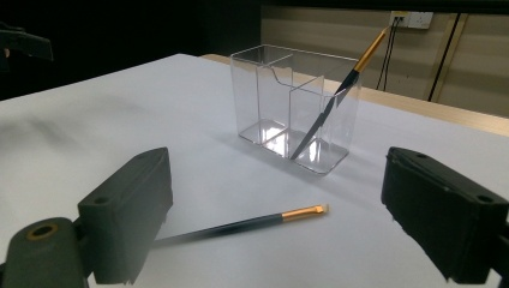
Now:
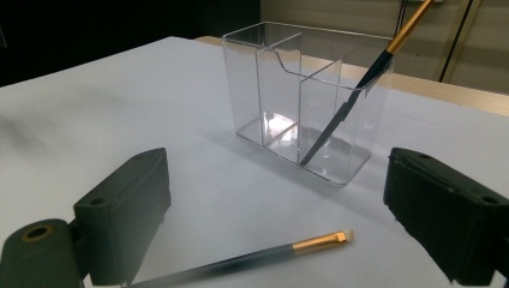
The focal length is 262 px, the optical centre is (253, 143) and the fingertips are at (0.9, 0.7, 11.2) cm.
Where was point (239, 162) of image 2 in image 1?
[240, 157]
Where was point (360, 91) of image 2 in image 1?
[334, 99]
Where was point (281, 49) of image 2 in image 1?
[276, 67]
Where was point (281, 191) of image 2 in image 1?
[274, 179]
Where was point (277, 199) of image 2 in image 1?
[271, 184]
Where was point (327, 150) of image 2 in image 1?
[311, 148]
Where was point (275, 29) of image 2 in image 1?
[272, 50]
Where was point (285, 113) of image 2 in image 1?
[279, 119]
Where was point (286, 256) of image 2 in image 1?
[275, 222]
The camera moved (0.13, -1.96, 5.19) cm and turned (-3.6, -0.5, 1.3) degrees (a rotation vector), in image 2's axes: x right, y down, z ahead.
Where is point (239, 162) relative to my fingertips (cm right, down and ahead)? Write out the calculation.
Same point in image 1: (240, 157)
Lens distortion: small
Without the rotation = (240, 157) rotated by (3.6, 0.5, -1.3) degrees = (242, 141)
Parallax in y = 141 − 162 = -21 px
Pixels from centre = 141 − 143 = -2 px
Depth = (focal length × move down − pixels from centre × move ahead) / parallax = (262 × (-1.96) − (-2) × 5.19) / (-21) = (-513.52 − (-10.38)) / (-21) = -503.14 / (-21) = 24.0 cm
Right of the camera = (x − centre x) × depth / focal length = (239 − 253) × 24.0 / 262 = -1.3 cm
Down from the camera = (y − centre y) × depth / focal length = (162 − 143) × 24.0 / 262 = 1.7 cm
From the fingertips = (right, down, depth) − fingertips = (-1.3, 1.7, 24.0) − (0.9, 0.7, 11.2) = (-2.2, 1.0, 12.8) cm
If I closed now, would that point be between the fingertips? no
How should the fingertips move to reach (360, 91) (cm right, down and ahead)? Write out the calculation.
Same point in image 1: (334, 99)
Lens distortion: small
Without the rotation = (334, 99) rotated by (3.6, 0.5, -1.3) degrees = (336, 80)
Parallax in x = 336 − 360 = -24 px
Pixels from centre = 336 − 253 = 83 px
Depth = (focal length × move right − pixels from centre × move ahead) / parallax = (262 × 0.13 − 83 × 5.19) / (-24) = (34.06 − 430.77) / (-24) = -396.71 / (-24) = 16.5 cm
Right of the camera = (x − centre x) × depth / focal length = (360 − 253) × 16.5 / 262 = 6.7 cm
Down from the camera = (y − centre y) × depth / focal length = (91 − 143) × 16.5 / 262 = -3.3 cm
From the fingertips = (right, down, depth) − fingertips = (6.7, -3.3, 16.5) − (0.9, 0.7, 11.2) = (5.8, -4.0, 5.3) cm
If I closed now, would that point be between the fingertips? no
